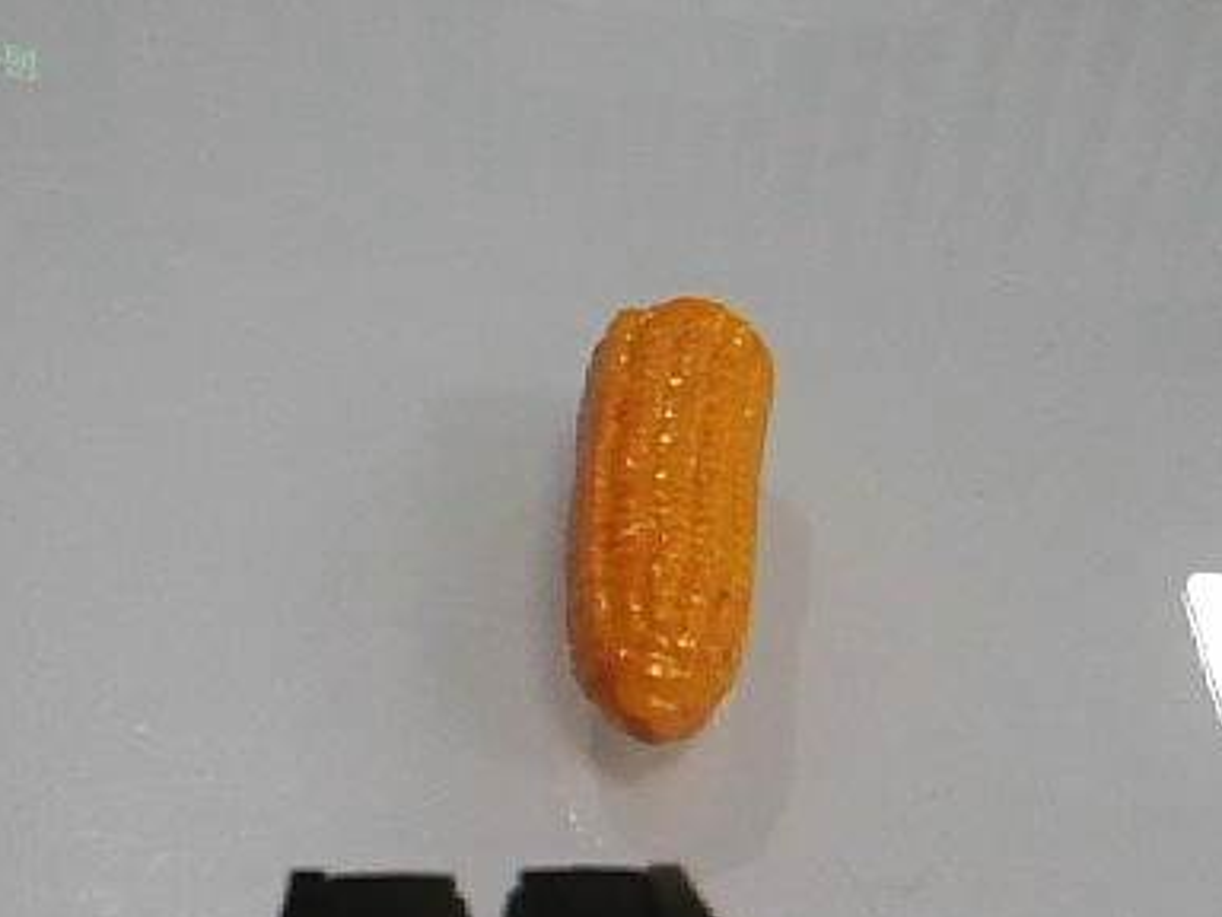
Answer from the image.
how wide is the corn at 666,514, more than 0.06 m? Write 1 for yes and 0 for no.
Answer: 0
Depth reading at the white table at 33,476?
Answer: ~0.390 m
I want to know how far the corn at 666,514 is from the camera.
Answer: ~0.330 m
